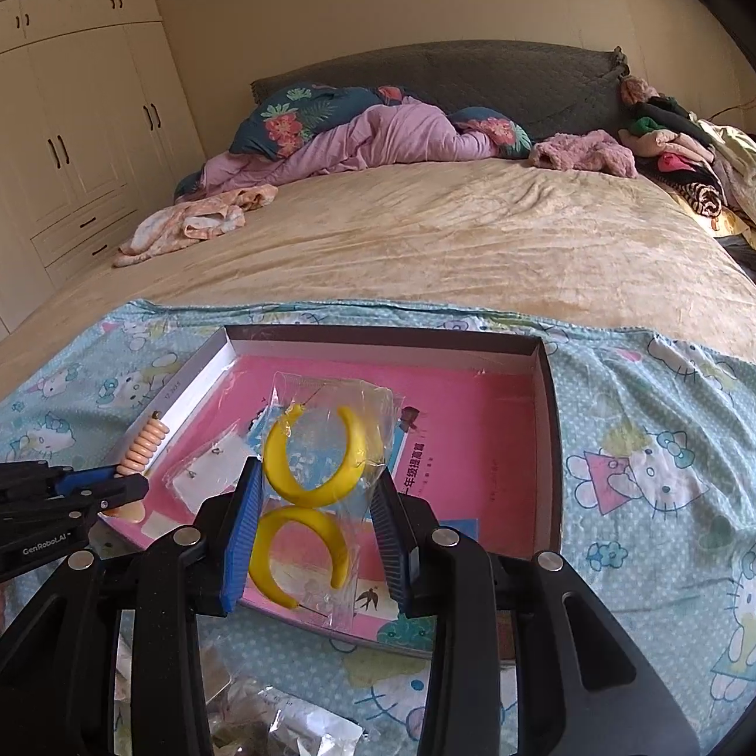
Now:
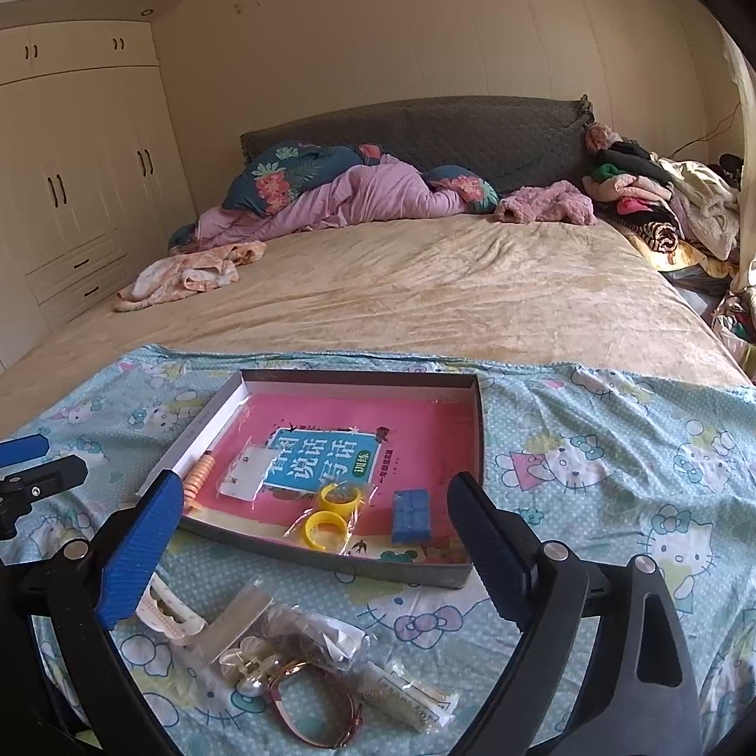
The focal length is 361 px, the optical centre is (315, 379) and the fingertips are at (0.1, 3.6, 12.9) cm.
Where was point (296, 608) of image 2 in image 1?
[266, 692]
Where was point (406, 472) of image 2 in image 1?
[442, 479]
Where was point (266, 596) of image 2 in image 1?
[225, 670]
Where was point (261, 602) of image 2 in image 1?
[218, 674]
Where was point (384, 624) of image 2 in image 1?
[392, 716]
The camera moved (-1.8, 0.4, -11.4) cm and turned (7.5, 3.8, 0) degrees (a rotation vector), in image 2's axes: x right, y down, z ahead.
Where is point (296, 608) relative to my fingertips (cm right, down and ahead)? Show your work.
In image 1: (266, 692)
Lens distortion: too large to triangulate
Estimated depth ≈ 21.6 cm
Right of the camera ≈ -1.3 cm
Down from the camera ≈ 16.1 cm
From the fingertips = (right, down, depth) - fingertips = (-1.3, 16.1, 21.6) - (0.1, 3.6, 12.9) = (-1.4, 12.5, 8.7) cm
Between the fingers? no
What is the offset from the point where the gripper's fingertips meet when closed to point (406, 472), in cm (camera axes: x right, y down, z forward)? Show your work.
In image 1: (442, 479)
Lens distortion: small
Without the rotation = (442, 479) rotated by (-7.5, -3.8, 0) degrees = (421, 529)
Shift in y = 529 - 472 = 57 px
Pixels from centre = 529 - 379 = 150 px
Depth = (focal length · move down - pixels from centre · move ahead) / shift = (361 · 0.4 - 150 · (-11.4)) / 57 = (144.4 - (-1710)) / 57 = 1854.4 / 57 = 32.5 cm
Right of the camera ≈ 8.6 cm
Down from the camera ≈ 8.8 cm
From the fingertips = (right, down, depth) - fingertips = (8.6, 8.8, 32.5) - (0.1, 3.6, 12.9) = (8.5, 5.2, 19.6) cm
Between the fingers? no
